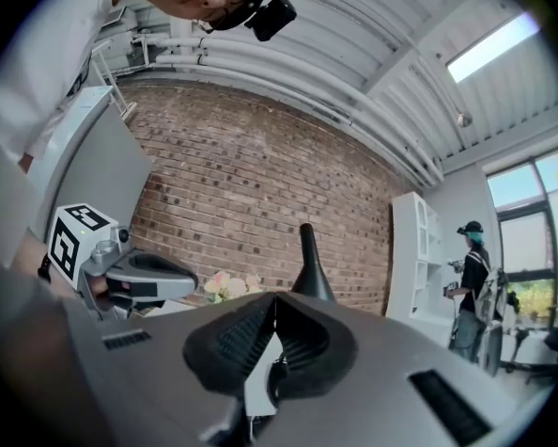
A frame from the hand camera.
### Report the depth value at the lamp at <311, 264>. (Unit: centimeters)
38.0

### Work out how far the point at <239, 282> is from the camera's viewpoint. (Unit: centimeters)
42.1

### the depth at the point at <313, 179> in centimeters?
109.0

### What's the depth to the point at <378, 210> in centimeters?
132.6

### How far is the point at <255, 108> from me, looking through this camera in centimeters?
103.8

